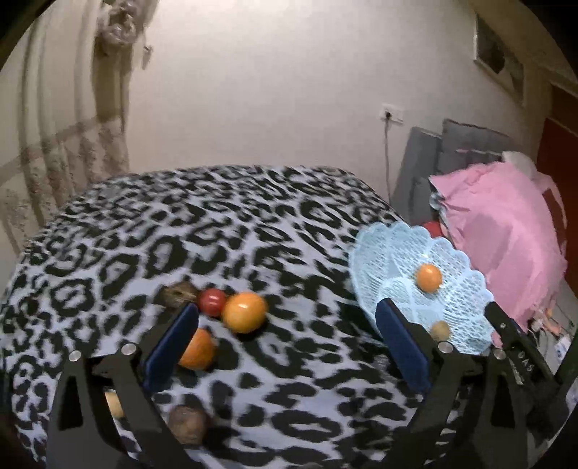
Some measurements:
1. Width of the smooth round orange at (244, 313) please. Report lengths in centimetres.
Around 4.0 centimetres, I'd say.
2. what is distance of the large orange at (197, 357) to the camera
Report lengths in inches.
Looks like 6.1 inches.
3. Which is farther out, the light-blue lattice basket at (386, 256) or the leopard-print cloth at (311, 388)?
I'd go with the light-blue lattice basket.
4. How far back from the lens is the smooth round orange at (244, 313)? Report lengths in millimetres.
The depth is 194 millimetres.
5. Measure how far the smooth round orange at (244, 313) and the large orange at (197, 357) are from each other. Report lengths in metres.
Straight line: 0.060 metres.
